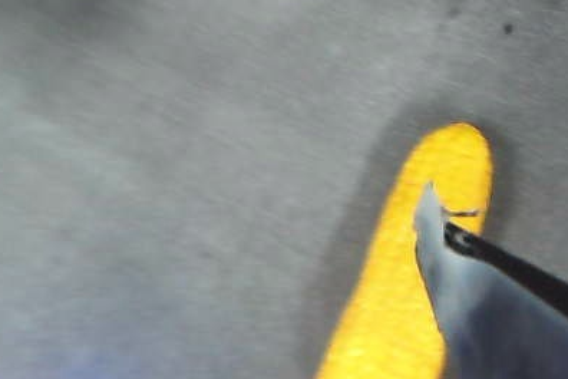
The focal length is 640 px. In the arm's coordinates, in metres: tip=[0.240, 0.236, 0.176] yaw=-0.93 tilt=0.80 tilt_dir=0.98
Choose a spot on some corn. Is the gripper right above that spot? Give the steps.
Corn: at (402, 305)
Going straight down, the gripper lands at: (317, 296)
Gap right in the image ≈ 0.035 m
Gap up in the image ≈ -0.006 m
Image right, in the arm's axes = (cos(yaw), sin(yaw)) = (cos(-0.93), sin(-0.93)) = (0.598, -0.802)
Image up, in the arm's axes = (-sin(yaw), cos(yaw)) = (0.802, 0.598)
Move = gap right * image right + gap up * image up = 0.035 * (0.598, -0.802) + (-0.006) * (0.802, 0.598) = (0.016, -0.032) m
Target = tip + move = (0.240, 0.236) + (0.016, -0.032) = (0.256, 0.204) m
Length of the move = sqrt(0.016^2 + (-0.032)^2) = 0.036 m
Lined up (within 0.02 m)? 0.036 >= 0.02, so no
